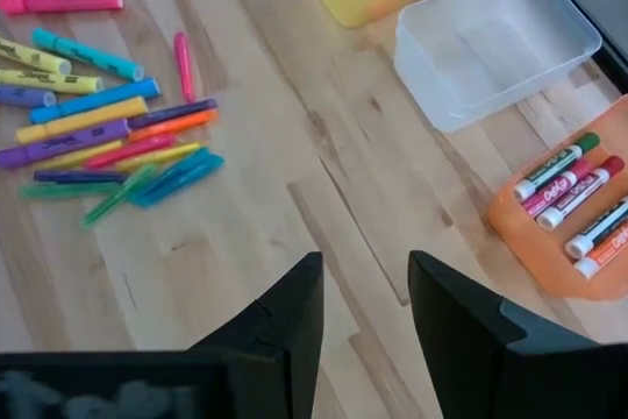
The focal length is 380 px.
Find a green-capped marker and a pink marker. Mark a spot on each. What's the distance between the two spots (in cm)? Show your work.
Green-capped marker: pixel (144, 174), depth ≈ 35.9 cm
Pink marker: pixel (555, 190), depth ≈ 37.4 cm
Offset across the image ≈ 39.8 cm
Depth offset = 37.4 − 35.9 = 1.5 cm
Distance = √(offset across the image² + depth offset²) = √(39.8² + 1.5²) = 39.8 cm
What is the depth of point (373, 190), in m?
0.381
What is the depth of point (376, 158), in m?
0.393
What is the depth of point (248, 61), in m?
0.420
